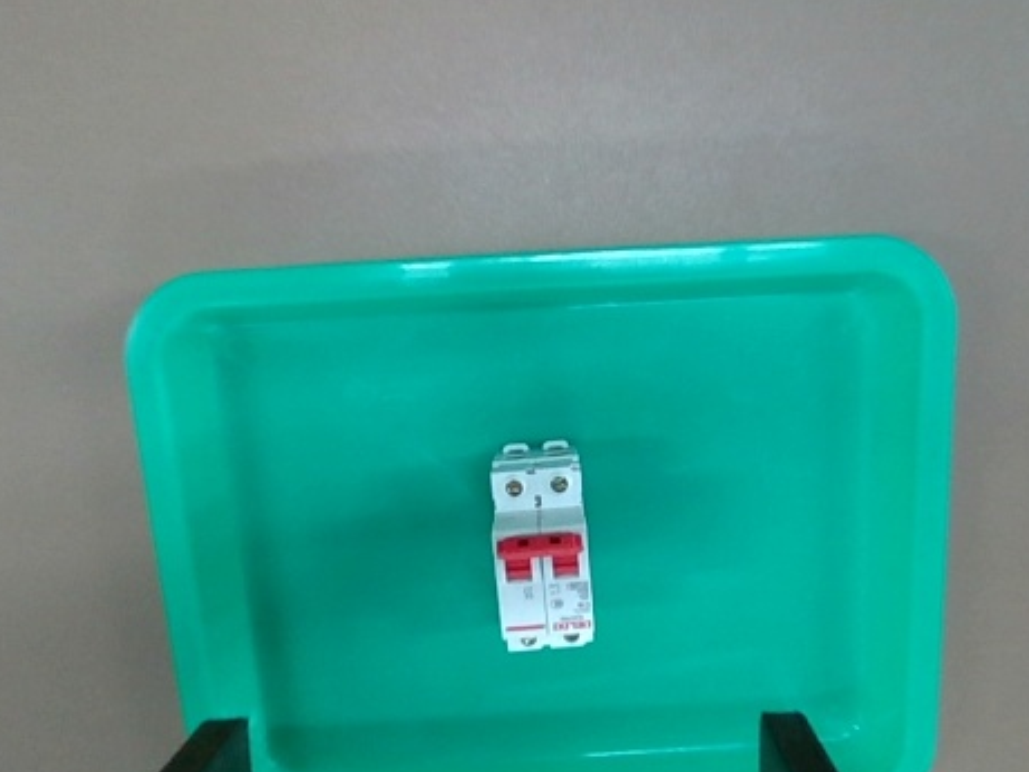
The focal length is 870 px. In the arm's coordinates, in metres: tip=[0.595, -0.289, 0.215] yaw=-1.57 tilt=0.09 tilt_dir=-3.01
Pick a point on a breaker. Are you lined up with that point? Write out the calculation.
Breaker: at (542, 547)
Where the gripper would land: (524, 475)
Offset right in the picture ≈ 0.007 m
Offset up in the picture ≈ -0.018 m
Picture right, in the arm's axes = (cos(yaw), sin(yaw)) = (cos(-1.57), sin(-1.57)) = (0.001, -1.000)
Picture up, in the arm's axes = (-sin(yaw), cos(yaw)) = (1.000, 0.001)
Move = offset right * picture right + offset up * picture up = 0.007 * (0.001, -1.000) + (-0.018) * (1.000, 0.001) = (-0.018, -0.007) m
New position = tip + move = (0.595, -0.289) + (-0.018, -0.007) = (0.577, -0.296) m
Length of the move = sqrt((-0.018)^2 + (-0.007)^2) = 0.019 m
Lined up (within 0.02 m)? 0.019 < 0.02, so yes
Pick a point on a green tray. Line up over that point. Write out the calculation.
Green tray: at (289, 435)
Where the gripper would land: (524, 475)
Offset right in the picture ≈ -0.103 m
Offset up in the picture ≈ 0.008 m
Picture right, in the arm's axes = (cos(yaw), sin(yaw)) = (cos(-1.57), sin(-1.57)) = (0.001, -1.000)
Picture up, in the arm's axes = (-sin(yaw), cos(yaw)) = (1.000, 0.001)
Move = offset right * picture right + offset up * picture up = -0.103 * (0.001, -1.000) + 0.008 * (1.000, 0.001) = (0.008, 0.103) m
New position = tip + move = (0.595, -0.289) + (0.008, 0.103) = (0.603, -0.186) m
Length of the move = sqrt(0.008^2 + 0.103^2) = 0.103 m
Lined up before moving (within 0.02 m)? 0.103 >= 0.02, so no
